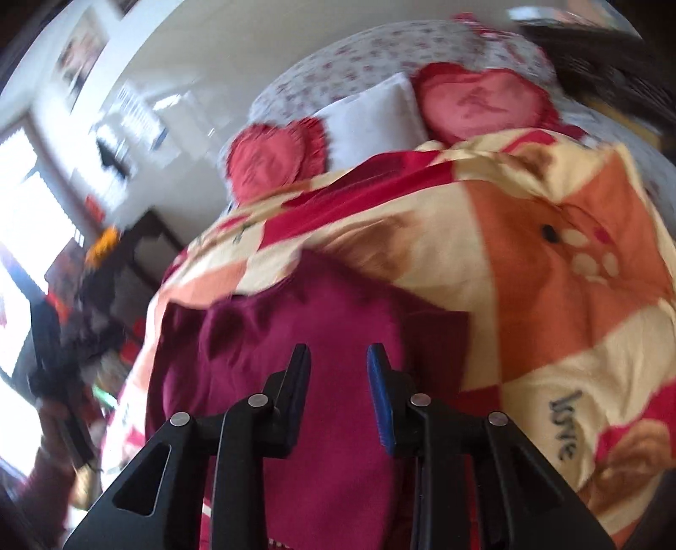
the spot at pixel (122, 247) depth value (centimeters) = 123.7
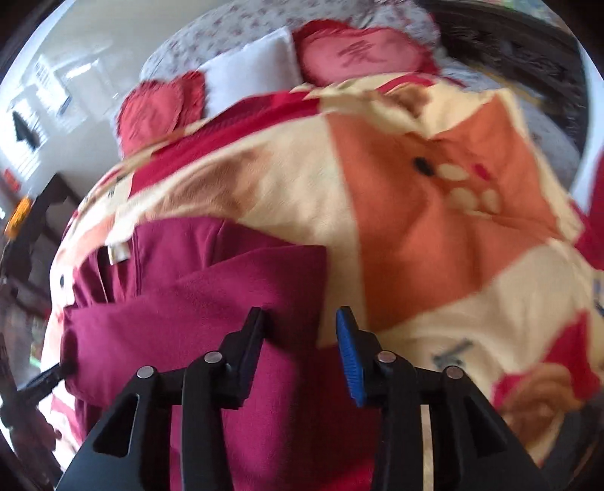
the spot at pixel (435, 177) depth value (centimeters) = 22.0
